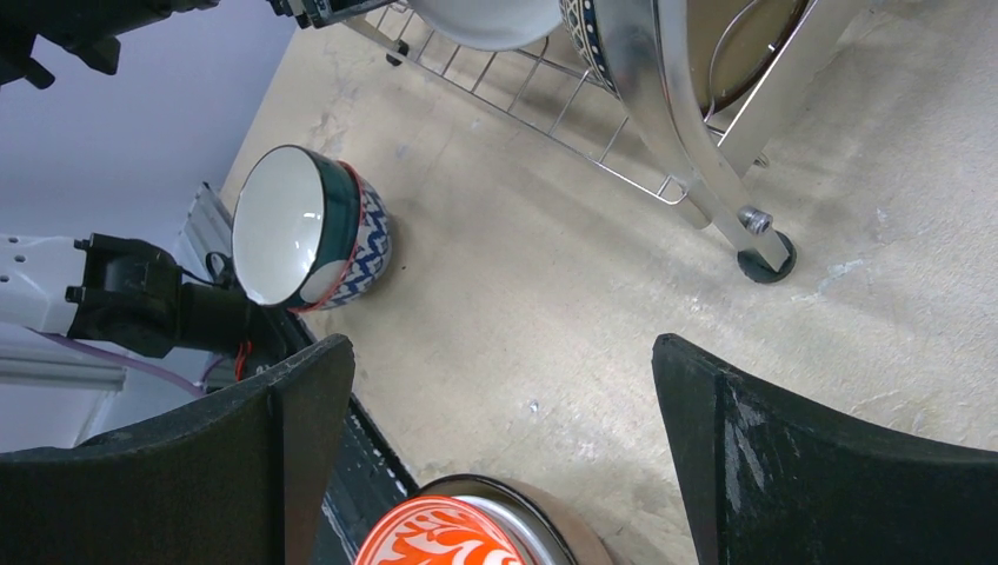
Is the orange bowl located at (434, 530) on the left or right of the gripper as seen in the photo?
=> The orange bowl located at (434, 530)? left.
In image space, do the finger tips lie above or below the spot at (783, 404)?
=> The finger tips appear above the spot at (783, 404) in the picture.
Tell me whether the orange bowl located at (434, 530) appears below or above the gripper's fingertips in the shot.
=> The orange bowl located at (434, 530) appears below the gripper's fingertips in the shot.
